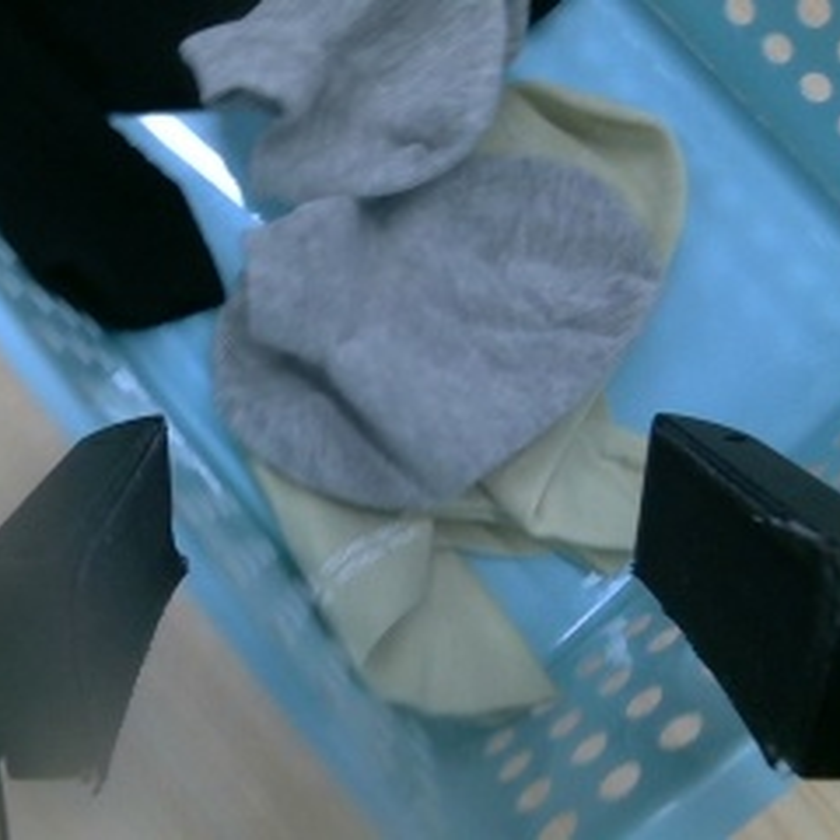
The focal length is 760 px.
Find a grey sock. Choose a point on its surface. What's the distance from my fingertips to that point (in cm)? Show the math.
Where the fingertips would meet: pixel (398, 463), depth ≈ 11.2 cm
Grey sock: pixel (435, 316), depth ≈ 19.8 cm
Ahead = object depth - fingertip depth = 19.8 - 11.2 = 8.6 cm
Right of the fingertips ≈ 1.6 cm
Down from the fingertips ≈ -3.3 cm
Straight-line distance = sqrt(ahead^2 + right^2 + down^2) = sqrt(8.6^2 + 1.6^2 + (-3.3)^2) = 9.3 cm
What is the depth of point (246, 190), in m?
0.228
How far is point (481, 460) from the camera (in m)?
0.191
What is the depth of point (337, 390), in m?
0.197
